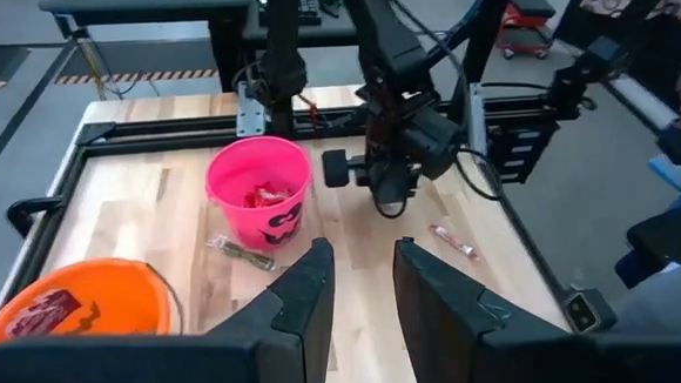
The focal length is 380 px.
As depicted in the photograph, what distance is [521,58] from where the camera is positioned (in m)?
2.853

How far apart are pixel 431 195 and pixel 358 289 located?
228 mm

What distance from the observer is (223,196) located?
55.8cm

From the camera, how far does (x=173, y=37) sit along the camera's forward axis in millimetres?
2773

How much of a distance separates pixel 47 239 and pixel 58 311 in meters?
0.218

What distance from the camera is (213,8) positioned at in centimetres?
87.1

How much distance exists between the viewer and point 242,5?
87.7 cm

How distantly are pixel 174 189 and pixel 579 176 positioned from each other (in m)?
2.092

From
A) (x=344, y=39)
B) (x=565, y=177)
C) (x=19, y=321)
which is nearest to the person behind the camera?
(x=19, y=321)

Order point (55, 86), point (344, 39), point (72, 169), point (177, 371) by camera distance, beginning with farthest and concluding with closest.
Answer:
point (55, 86), point (344, 39), point (72, 169), point (177, 371)

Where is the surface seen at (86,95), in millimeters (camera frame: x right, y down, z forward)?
(-1554, -585, 2258)

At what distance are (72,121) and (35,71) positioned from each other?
0.717 m

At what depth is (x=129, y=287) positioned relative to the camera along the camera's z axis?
1.381 feet

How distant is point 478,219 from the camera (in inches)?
25.23

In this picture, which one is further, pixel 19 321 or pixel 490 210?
pixel 490 210

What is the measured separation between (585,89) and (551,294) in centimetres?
47.5

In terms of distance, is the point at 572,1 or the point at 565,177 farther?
the point at 572,1

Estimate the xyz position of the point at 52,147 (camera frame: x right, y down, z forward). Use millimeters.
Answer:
(-1512, -231, 1932)

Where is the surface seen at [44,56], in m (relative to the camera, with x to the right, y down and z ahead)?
(-2.058, -0.933, 2.548)

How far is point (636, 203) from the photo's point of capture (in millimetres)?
1929

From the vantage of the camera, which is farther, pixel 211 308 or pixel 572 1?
pixel 572 1

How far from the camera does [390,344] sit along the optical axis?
0.490 m

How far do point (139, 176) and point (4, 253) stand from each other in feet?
4.354
